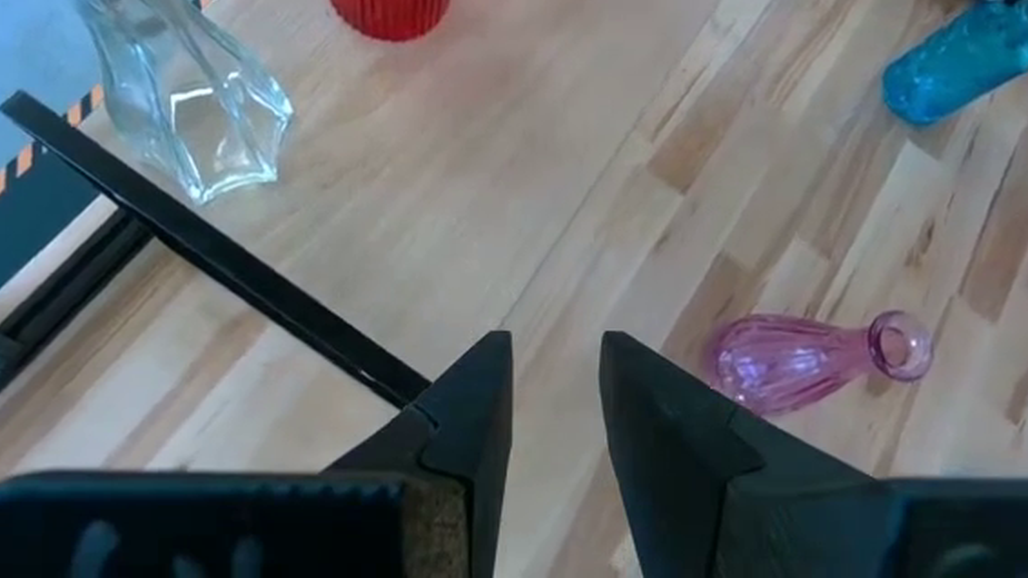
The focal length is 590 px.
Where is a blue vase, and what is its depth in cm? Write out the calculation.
Pixel: (981, 49)
Edge pixels: (950, 23), (989, 91)
Size in the image = sqrt((989 - 950)^2 + (91 - 23)^2) = 78 px
True size: about 6.0 cm
Distance = focal length * true size / size in the image = 590 * 6.0 / 78 = 45.4 cm
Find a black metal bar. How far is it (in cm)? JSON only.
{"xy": [189, 235], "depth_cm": 21.5}
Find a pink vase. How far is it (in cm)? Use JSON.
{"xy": [783, 360], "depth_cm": 35.6}
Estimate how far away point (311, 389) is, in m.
0.373
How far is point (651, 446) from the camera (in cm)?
8.1
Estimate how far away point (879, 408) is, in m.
0.433
